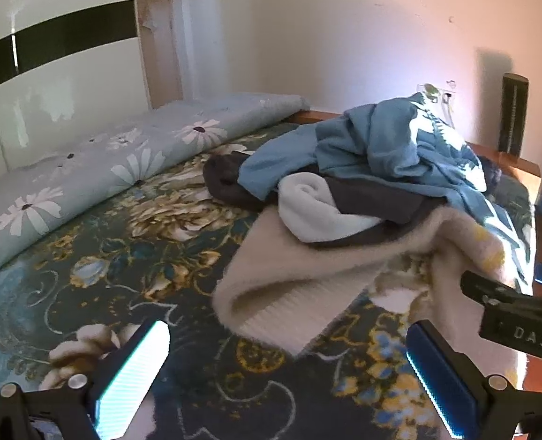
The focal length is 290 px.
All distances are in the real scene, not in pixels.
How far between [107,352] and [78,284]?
15.1 centimetres

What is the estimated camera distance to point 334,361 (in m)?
0.21

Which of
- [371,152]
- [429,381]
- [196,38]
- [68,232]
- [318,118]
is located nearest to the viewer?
[429,381]

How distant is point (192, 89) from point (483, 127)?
121.80 inches

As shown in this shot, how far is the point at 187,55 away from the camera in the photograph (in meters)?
2.99

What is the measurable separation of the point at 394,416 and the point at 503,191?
18.61 inches

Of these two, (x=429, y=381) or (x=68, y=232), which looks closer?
(x=429, y=381)

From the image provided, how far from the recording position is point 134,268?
13.85 inches

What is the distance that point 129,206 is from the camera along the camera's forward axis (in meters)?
0.53

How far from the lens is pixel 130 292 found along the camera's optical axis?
314 millimetres

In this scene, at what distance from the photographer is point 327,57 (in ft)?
6.04

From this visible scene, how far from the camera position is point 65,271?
368 mm

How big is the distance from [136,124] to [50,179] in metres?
0.53

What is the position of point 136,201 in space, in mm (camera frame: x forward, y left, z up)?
(539, 273, 40)

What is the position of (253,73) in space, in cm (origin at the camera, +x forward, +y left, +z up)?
(243.0, 17.4, 136.0)

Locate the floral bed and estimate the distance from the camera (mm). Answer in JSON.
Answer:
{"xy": [60, 276], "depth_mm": 358}

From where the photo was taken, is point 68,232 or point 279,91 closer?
point 68,232

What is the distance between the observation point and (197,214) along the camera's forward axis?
45.4 centimetres
